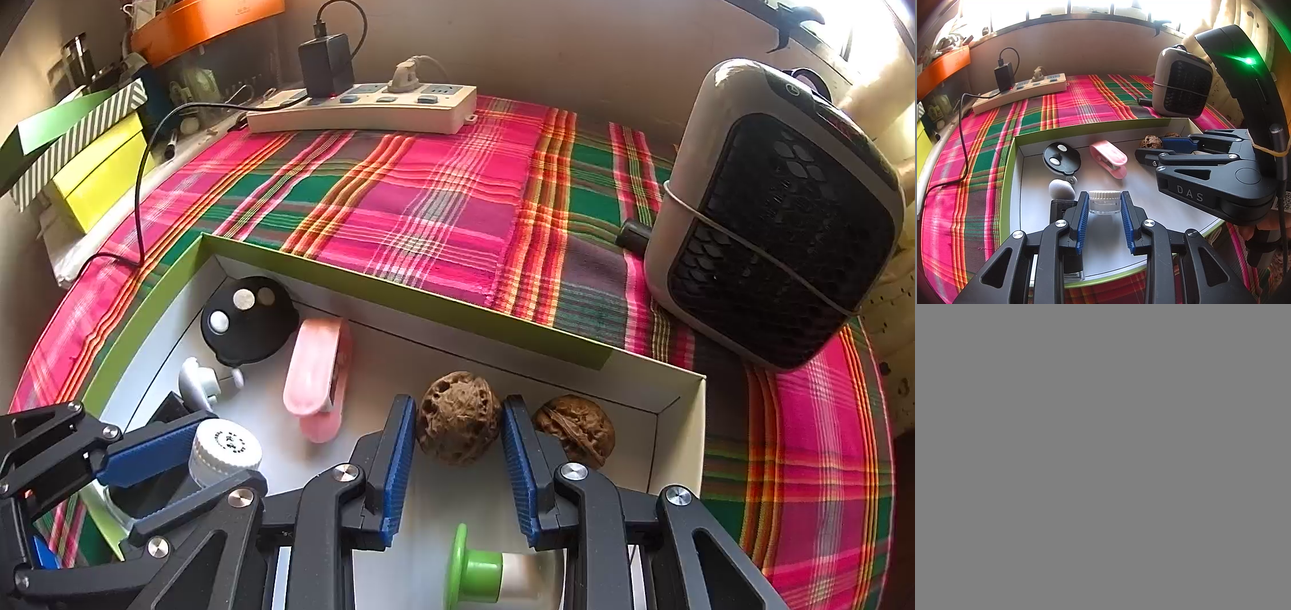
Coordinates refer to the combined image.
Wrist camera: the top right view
Of the tray at column 1151, row 210 and the jar at column 1104, row 202, is the latter farther from the camera?
no
In terms of distance from the camera, by what margin does the spot at pixel column 1101, row 162 exceed the spot at pixel column 1075, row 201? Measure in meters. Roughly is fine. Digits only.
0.04
Compared with the spot at pixel column 1185, row 76, is the spot at pixel column 1152, row 45 farther from the camera?
yes
Depth estimate for the spot at pixel column 1088, row 273, please. Measure in meters. Roughly is fine. Digits only.
0.09
From the viewpoint of this shot, is the spot at pixel column 1031, row 210 under 0.2m away?
yes
